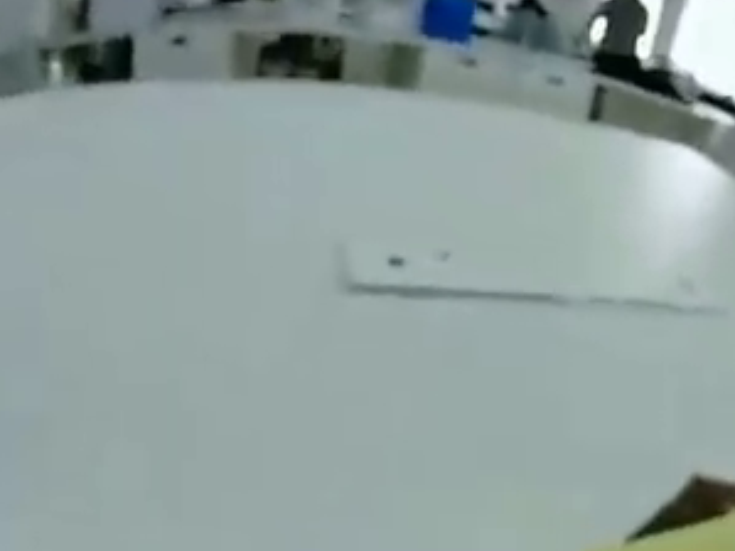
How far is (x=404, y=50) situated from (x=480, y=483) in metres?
2.41

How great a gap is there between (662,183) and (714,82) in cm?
514.3

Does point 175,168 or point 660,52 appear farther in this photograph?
point 660,52

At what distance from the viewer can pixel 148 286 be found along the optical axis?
0.27 m

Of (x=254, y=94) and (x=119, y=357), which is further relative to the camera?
(x=254, y=94)

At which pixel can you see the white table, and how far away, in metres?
(104,370), 0.212 metres

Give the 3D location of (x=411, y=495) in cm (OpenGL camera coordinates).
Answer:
(1.5, -7.7, -17.3)

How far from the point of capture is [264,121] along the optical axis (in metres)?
0.57

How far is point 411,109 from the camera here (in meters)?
0.71

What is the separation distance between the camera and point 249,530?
0.15 meters

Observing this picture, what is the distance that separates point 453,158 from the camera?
52.2cm

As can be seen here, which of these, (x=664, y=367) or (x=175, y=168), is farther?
(x=175, y=168)

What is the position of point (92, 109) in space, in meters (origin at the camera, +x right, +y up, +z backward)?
(-0.372, 0.236, -0.615)

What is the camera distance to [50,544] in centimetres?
13.5

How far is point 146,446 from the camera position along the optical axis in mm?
179

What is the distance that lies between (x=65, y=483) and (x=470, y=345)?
19.4 centimetres

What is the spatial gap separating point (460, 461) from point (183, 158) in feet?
1.25

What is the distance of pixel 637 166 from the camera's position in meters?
0.67
